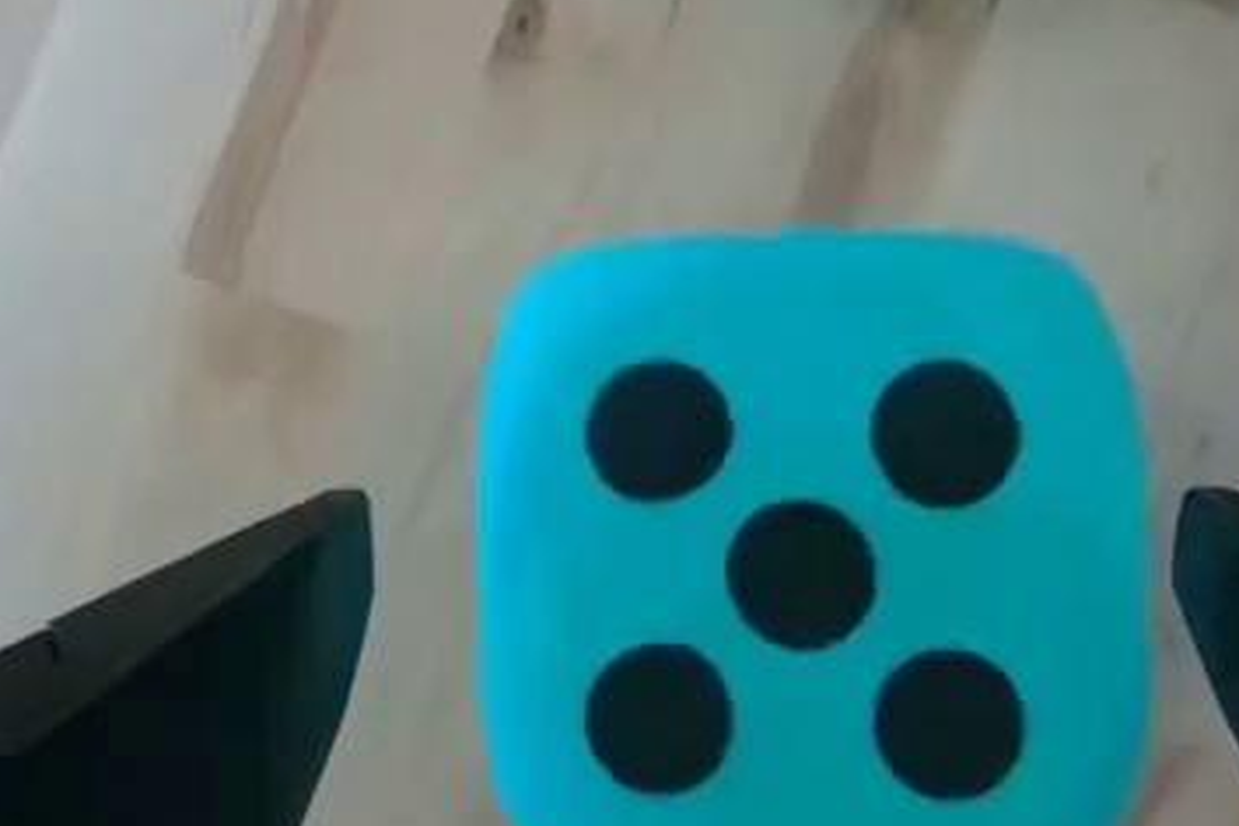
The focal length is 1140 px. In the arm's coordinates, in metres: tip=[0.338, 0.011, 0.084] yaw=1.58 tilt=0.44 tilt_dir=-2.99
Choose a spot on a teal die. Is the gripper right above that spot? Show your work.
Teal die: pixel (806, 572)
Where the gripper would land: (780, 514)
Gap right in the picture ≈ 0.003 m
Gap up in the picture ≈ -0.006 m
Picture right, in the arm's axes = (cos(yaw), sin(yaw)) = (cos(1.58), sin(1.58)) = (-0.009, 1.000)
Picture up, in the arm's axes = (-sin(yaw), cos(yaw)) = (-1.000, -0.009)
Move = gap right · picture right + gap up · picture up = 0.003 · (-0.009, 1.000) + (-0.006) · (-1.000, -0.009) = (0.006, 0.003) m
Target = tip + move = (0.338, 0.011) + (0.006, 0.003) = (0.344, 0.014) m
Length of the move = √(0.006² + 0.003²) = 0.007 m
Lined up (within 0.02 m)? 0.007 < 0.02, so yes
